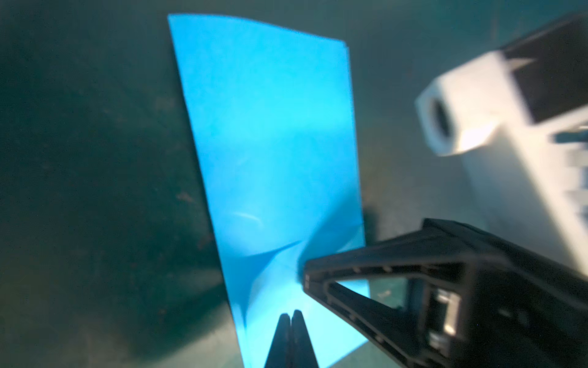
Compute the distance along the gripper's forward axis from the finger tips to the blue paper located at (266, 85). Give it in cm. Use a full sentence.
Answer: The forward offset of the blue paper located at (266, 85) from the gripper's fingertips along the tool axis is 5.8 cm.
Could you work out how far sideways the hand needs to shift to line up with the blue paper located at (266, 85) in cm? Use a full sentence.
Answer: The lateral shift required before the jaws line up with the blue paper located at (266, 85) is 1.1 cm to the left.
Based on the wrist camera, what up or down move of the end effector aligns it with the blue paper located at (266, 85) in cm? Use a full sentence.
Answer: In the gripper's own frame, the blue paper located at (266, 85)'s up/down displacement from the approach line is 8.8 cm up.
